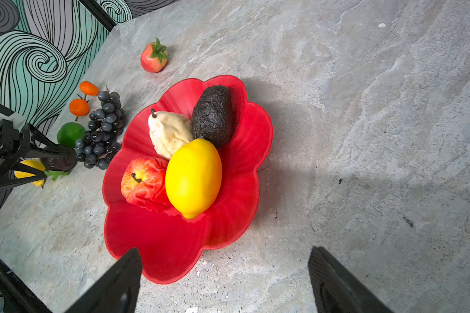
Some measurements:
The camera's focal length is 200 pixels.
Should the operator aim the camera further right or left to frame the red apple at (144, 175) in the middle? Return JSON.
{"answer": "left"}

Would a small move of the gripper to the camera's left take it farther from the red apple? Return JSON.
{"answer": "no"}

